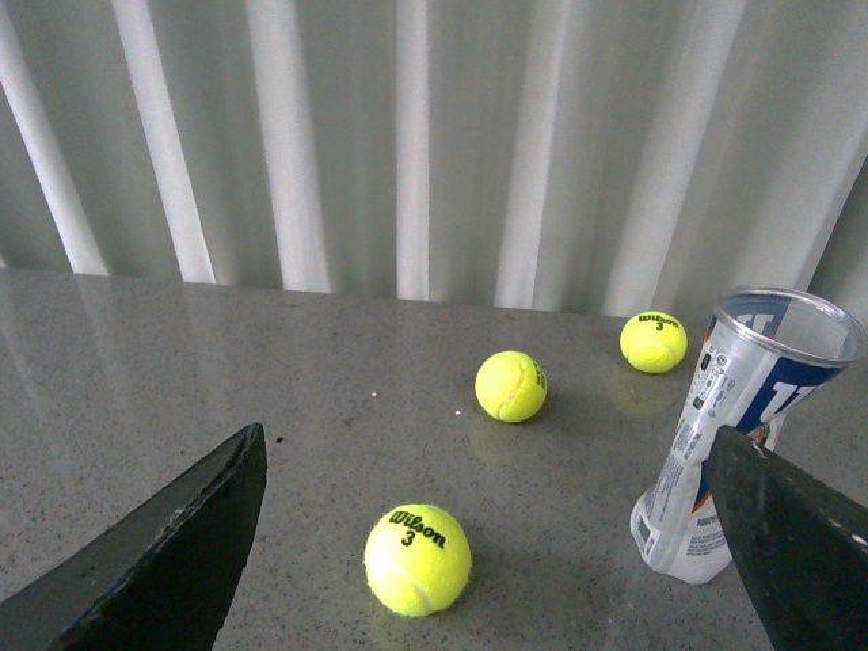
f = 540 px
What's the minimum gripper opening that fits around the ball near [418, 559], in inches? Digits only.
2.7
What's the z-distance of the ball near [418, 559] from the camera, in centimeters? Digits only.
32.5
